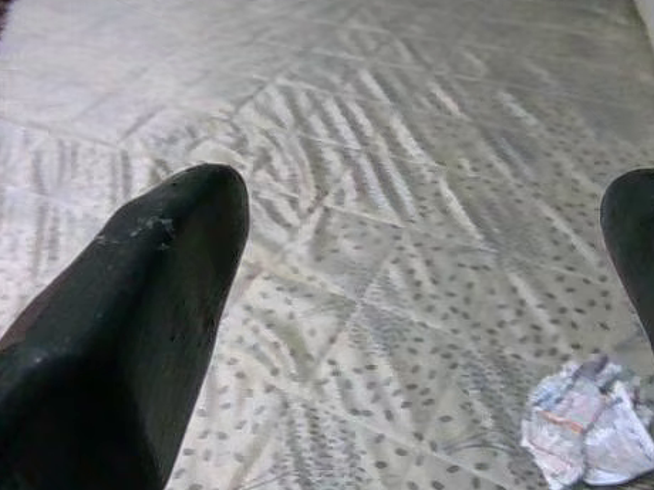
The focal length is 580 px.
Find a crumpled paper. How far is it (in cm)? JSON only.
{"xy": [593, 442], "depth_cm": 37.5}
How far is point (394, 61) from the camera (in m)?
0.811
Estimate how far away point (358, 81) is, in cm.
77.2
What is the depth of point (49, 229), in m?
0.584
